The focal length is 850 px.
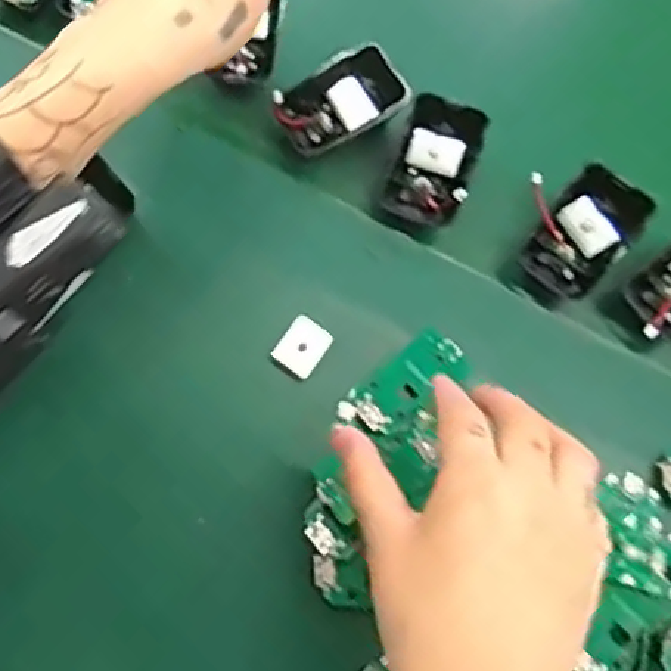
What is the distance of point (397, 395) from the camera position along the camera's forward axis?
44.7 centimetres

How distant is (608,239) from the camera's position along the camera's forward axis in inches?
18.88

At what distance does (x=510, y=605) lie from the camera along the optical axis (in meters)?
0.320

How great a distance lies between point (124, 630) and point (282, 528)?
11.0 cm

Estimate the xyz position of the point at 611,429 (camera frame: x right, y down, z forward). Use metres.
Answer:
(0.138, 0.046, 0.473)

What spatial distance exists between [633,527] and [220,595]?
0.744 ft

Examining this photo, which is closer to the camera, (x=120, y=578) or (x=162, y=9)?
(x=162, y=9)

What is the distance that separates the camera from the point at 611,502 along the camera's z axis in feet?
1.455

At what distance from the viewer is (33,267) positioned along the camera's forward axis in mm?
293

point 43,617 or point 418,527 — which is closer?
point 418,527

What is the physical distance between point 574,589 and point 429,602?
51 millimetres

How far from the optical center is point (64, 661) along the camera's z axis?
49.4 cm

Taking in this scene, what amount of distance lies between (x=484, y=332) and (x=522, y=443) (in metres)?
0.144

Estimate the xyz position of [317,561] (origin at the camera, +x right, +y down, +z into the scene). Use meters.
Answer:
(-0.011, 0.106, 0.422)

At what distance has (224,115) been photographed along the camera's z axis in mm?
489

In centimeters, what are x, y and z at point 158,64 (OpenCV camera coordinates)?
(-7.3, -11.2, 33.4)

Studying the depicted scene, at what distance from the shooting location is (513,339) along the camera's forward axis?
0.490 metres

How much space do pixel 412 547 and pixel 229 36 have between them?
0.221 metres

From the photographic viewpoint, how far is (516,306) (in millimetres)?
490

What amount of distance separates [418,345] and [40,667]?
0.935 feet
